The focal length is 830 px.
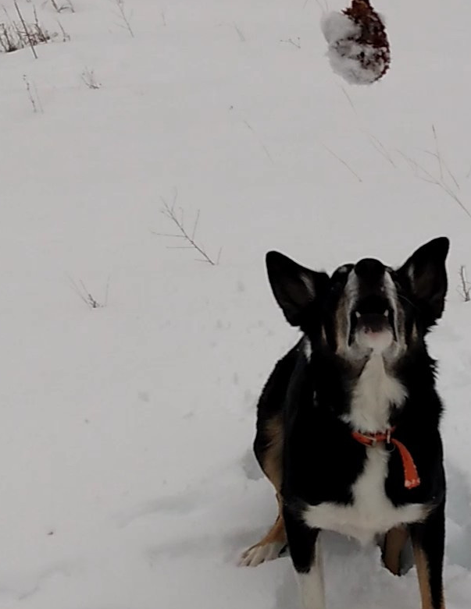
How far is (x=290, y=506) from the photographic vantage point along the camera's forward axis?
8.00 ft

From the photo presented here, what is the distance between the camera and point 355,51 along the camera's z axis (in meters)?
4.05

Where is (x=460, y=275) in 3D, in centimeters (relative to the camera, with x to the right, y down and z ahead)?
(103, -13, 374)

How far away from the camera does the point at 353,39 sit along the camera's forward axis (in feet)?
13.0

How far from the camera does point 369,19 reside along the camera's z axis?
3819mm

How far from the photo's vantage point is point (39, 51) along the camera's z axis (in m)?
7.04

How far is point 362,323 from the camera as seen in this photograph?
7.00ft

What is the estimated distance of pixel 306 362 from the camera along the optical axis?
8.21 ft

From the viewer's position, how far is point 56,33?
24.0 ft

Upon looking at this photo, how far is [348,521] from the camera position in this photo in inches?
94.5

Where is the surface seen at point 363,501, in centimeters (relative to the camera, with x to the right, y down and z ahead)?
(36, 55, 235)

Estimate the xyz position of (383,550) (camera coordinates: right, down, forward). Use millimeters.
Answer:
(495, 820, 2804)
